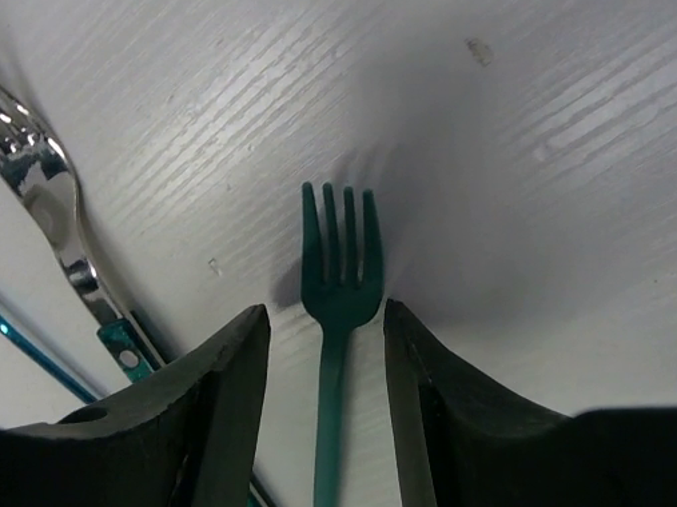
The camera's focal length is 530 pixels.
Can you measure the teal fork at pixel 339,276 to point 326,6?
Answer:
Looks like 67 mm.
How far do you reckon point 42,214 is from point 273,128?
Answer:
~76 mm
I need the actual distance from point 325,350 to point 152,467, not the on-screen one.
Answer:
~96 mm
Is the camera closer to point 326,6 than to point 42,214? Reply YES or NO.
Answer:
YES.
Please tell me the depth of the teal fork at pixel 339,276 as seen from the camera.
Answer:
144 mm, roughly.
